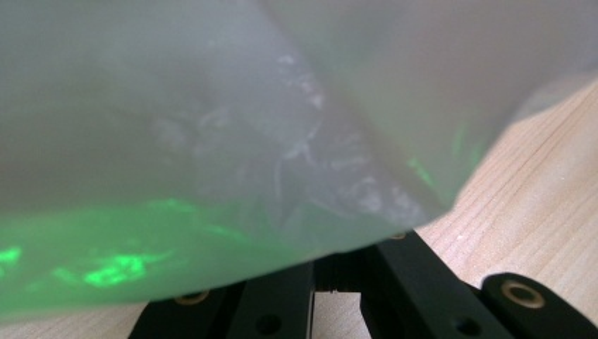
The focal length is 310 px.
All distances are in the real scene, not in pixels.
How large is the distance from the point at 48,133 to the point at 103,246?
5.9 centimetres

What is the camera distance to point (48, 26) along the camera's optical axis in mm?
138

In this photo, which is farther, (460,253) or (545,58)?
(545,58)

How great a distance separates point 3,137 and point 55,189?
34mm

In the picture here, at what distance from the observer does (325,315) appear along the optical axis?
103 millimetres

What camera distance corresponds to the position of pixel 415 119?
0.149 metres

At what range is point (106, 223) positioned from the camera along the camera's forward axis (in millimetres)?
95

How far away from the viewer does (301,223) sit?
8.8 cm

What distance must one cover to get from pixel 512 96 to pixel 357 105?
0.098m

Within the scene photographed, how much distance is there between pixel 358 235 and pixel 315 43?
0.122 m

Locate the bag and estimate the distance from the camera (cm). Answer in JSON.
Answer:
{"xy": [212, 141], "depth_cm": 12.4}

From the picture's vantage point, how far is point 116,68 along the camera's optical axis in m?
0.140

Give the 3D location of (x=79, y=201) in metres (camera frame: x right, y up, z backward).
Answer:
(-0.071, -0.010, -0.098)

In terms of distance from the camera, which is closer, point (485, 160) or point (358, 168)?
point (358, 168)

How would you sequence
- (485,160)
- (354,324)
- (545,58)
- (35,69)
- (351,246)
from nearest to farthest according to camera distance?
(351,246)
(354,324)
(35,69)
(485,160)
(545,58)

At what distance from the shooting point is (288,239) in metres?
0.084

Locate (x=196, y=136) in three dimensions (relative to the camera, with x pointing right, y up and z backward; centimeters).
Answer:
(-4.2, 1.4, -12.7)

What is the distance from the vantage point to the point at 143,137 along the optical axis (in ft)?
0.406
